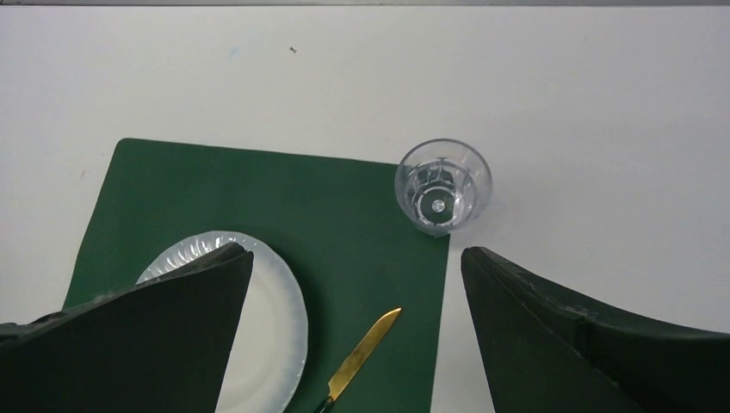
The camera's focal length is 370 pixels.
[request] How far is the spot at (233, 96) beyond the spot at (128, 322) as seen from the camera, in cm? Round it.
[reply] 42 centimeters
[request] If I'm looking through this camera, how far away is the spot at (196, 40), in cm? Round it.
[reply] 52 centimeters
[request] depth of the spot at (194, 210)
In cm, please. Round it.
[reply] 45 centimeters
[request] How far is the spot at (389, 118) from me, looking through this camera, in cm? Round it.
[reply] 45 centimeters
